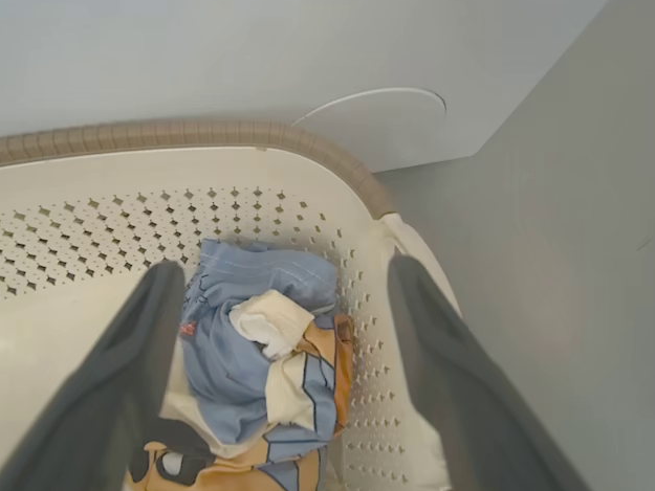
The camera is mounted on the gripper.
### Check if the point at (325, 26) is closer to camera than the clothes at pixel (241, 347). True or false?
True.

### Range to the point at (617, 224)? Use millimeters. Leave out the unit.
390

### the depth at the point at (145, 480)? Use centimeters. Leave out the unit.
27.8

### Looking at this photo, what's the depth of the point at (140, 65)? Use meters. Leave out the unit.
0.186

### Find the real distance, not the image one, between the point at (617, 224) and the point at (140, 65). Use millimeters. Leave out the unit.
356

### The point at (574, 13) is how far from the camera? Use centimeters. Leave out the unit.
23.0

